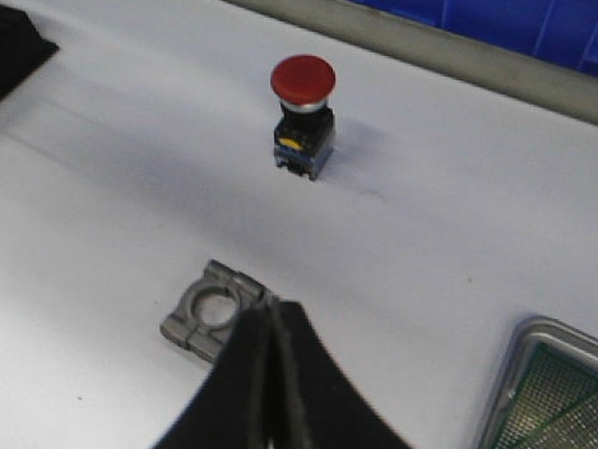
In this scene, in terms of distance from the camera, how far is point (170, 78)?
473 mm

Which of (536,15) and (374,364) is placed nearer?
(374,364)

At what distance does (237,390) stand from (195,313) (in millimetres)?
282

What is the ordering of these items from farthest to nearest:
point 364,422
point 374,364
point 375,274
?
point 375,274 → point 374,364 → point 364,422

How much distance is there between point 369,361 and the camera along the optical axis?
1.142 feet

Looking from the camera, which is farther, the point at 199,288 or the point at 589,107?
the point at 589,107

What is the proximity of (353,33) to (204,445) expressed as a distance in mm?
443

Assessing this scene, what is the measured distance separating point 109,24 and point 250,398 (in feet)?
1.609

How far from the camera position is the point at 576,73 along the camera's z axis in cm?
41.5

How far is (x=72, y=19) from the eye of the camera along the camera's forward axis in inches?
20.20

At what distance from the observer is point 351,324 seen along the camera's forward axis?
0.360 m

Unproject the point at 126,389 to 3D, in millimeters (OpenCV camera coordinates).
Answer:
(-92, 88, 339)

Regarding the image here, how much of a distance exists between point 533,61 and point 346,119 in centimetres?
12.8

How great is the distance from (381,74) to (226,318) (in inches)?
8.81

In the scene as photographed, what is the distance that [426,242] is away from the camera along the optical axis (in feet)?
1.277

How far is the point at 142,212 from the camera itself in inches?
15.91

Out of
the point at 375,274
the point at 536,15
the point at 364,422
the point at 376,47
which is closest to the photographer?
the point at 364,422

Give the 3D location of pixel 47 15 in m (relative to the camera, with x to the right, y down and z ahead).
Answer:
(-0.214, -0.178, 0.517)

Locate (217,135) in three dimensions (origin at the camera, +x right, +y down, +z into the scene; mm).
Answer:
(-58, -63, 439)

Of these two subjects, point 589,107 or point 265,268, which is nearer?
point 265,268

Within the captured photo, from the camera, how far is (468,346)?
0.352 metres

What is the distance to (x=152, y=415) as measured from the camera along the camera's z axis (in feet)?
1.089

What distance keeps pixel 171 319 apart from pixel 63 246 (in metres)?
0.095
